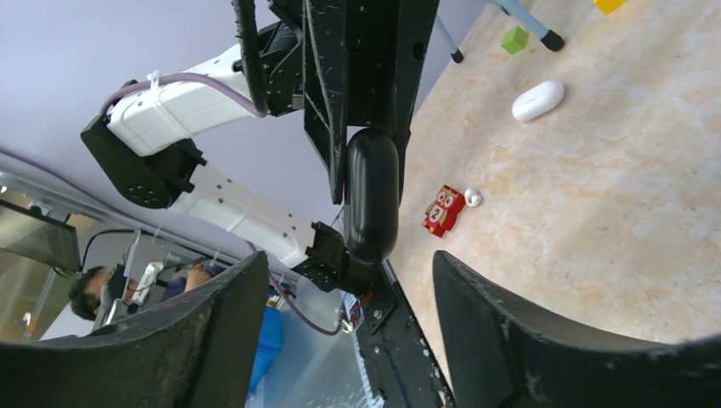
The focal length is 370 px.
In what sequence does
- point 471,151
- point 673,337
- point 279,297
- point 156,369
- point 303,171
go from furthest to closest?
1. point 279,297
2. point 303,171
3. point 471,151
4. point 673,337
5. point 156,369

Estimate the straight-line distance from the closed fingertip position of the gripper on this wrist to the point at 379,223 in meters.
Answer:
0.03

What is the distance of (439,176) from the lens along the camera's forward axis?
60.7 centimetres

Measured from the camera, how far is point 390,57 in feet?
0.66

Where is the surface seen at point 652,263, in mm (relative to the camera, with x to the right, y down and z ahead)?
(231, 45, 287)

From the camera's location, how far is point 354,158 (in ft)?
0.56

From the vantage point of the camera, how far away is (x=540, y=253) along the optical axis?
14.95 inches

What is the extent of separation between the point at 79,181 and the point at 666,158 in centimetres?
97.1

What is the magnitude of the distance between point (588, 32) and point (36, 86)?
918mm

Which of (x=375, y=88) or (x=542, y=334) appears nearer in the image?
(x=542, y=334)

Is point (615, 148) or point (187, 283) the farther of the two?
point (187, 283)

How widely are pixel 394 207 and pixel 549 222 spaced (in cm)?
28.4

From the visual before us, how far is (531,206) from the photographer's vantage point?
415mm

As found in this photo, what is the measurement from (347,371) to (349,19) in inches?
20.93

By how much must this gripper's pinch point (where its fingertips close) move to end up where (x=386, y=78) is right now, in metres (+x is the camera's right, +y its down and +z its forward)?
(0.019, -0.095, 0.064)

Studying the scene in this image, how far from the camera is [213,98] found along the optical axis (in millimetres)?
347

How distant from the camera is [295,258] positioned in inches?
21.41

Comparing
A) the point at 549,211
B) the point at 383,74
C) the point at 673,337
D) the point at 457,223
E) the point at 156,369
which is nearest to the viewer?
the point at 156,369

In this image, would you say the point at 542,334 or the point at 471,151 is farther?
the point at 471,151

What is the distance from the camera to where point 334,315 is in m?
0.71

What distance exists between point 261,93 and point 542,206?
337mm

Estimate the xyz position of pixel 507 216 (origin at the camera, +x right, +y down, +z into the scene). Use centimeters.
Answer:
(17.6, 1.2, 44.2)

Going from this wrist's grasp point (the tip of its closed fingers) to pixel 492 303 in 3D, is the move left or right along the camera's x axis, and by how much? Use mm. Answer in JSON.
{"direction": "right", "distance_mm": 37}

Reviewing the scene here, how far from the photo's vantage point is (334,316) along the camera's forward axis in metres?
0.71

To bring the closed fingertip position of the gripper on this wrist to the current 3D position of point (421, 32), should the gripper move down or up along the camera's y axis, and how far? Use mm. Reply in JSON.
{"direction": "up", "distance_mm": 110}

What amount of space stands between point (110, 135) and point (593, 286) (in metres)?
0.49

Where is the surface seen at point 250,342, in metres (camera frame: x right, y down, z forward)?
(-0.036, 0.044, 0.120)
